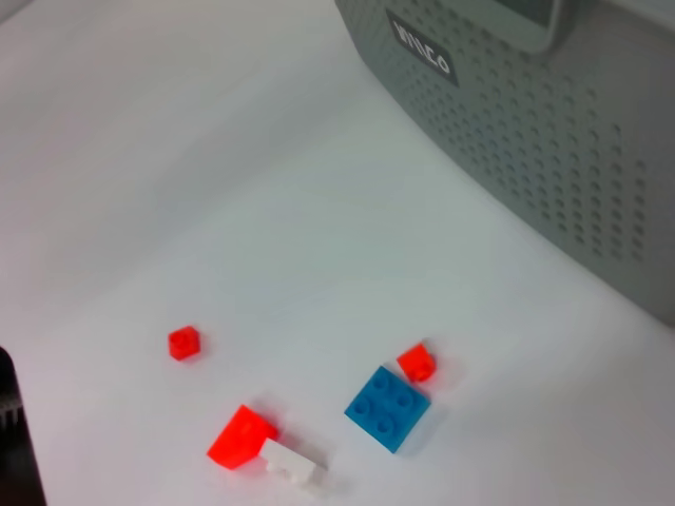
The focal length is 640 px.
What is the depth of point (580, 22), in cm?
18.2
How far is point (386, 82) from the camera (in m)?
0.413
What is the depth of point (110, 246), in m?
0.467
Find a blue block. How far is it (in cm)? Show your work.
Pixel: (387, 408)
Endpoints: (362, 390), (413, 427)
Size in pixels = √((413 - 362)² + (427 - 390)²) = 63 px
Real size ≈ 3.3 cm
Distance from the camera = focal length × real size / size in pixels = 640 × 3.3 / 63 = 33.5 cm
